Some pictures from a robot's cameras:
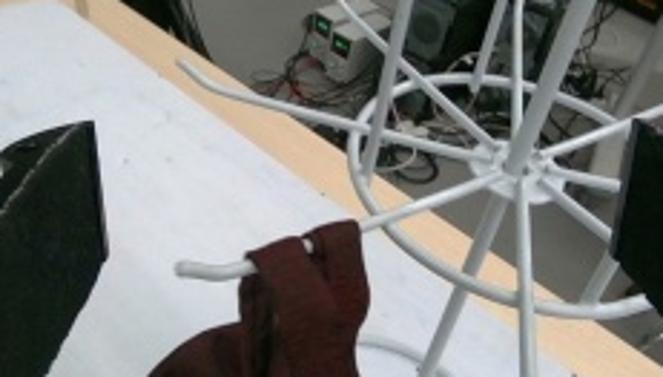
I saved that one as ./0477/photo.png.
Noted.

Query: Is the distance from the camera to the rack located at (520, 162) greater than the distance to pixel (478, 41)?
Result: No.
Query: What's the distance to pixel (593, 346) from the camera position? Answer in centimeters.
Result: Estimated at 41.7 cm.
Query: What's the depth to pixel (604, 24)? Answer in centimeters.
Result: Close to 253.6 cm.
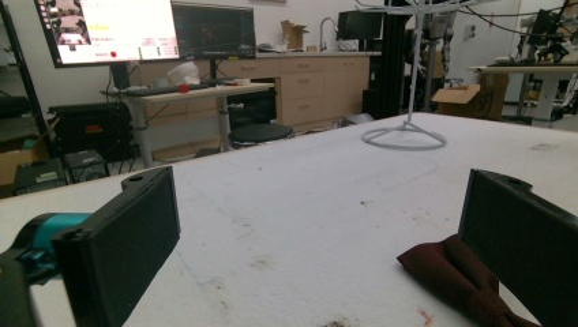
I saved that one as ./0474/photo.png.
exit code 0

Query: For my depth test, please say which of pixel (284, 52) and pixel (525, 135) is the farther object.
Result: Pixel (284, 52), I'd say.
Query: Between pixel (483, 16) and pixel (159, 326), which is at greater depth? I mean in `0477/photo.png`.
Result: Pixel (483, 16) sits farther back.
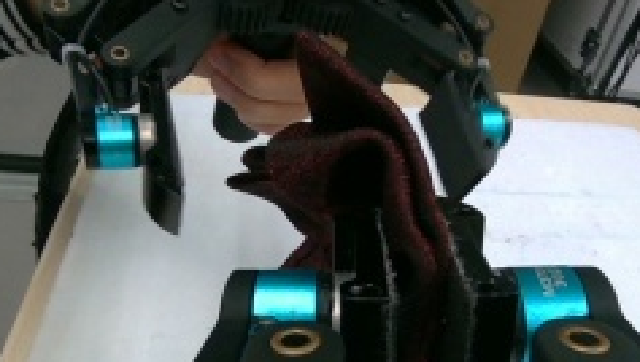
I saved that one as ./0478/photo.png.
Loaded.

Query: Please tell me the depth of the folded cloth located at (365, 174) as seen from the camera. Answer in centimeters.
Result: Maybe 12.2 cm.
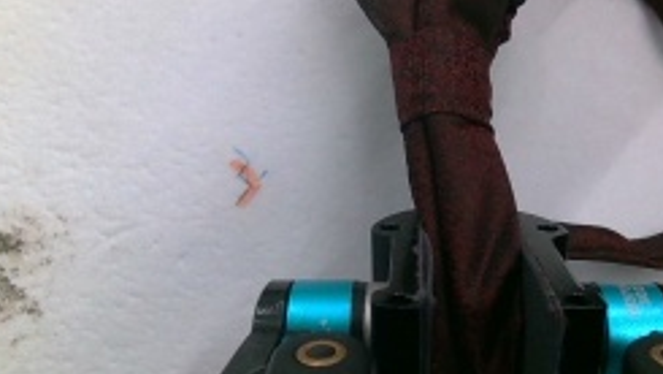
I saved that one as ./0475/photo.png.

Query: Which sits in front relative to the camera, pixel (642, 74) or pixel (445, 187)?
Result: The closer one is pixel (445, 187).
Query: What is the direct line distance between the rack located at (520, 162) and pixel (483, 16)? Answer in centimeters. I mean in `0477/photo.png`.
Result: Best guess: 161.8 cm.
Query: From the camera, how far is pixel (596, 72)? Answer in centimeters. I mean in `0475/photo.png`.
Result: Roughly 14.3 cm from the viewpoint.
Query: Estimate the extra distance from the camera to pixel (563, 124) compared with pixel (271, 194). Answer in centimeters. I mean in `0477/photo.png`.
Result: Looks like 145.7 cm.
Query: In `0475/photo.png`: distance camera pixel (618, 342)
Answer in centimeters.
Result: 7.2 cm, roughly.
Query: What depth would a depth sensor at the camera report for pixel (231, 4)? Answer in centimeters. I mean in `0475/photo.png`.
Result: I'd estimate 15.3 cm.
